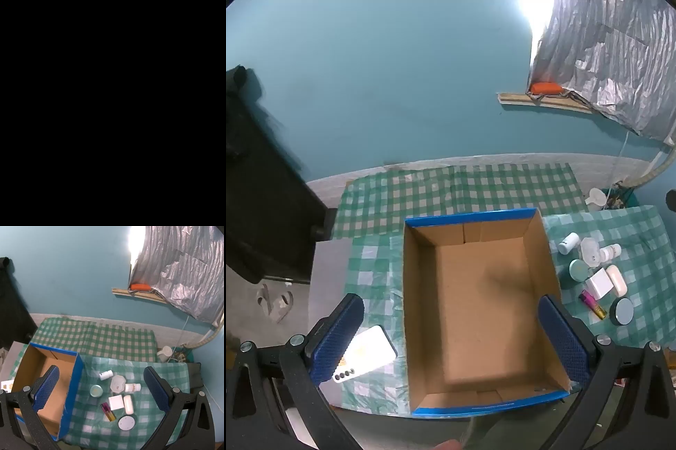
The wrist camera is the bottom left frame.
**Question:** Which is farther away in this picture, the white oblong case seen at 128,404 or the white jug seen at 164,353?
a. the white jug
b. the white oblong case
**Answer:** a

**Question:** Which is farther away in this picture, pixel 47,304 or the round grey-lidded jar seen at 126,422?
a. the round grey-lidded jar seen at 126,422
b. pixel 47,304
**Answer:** b

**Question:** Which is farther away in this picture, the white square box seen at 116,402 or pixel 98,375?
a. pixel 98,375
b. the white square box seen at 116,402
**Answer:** a

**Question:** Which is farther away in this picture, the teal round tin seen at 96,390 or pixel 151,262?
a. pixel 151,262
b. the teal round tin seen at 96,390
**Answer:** a

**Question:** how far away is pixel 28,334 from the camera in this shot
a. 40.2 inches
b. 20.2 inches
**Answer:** a

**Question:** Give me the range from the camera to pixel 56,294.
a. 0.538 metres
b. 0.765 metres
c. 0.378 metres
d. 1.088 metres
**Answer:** b

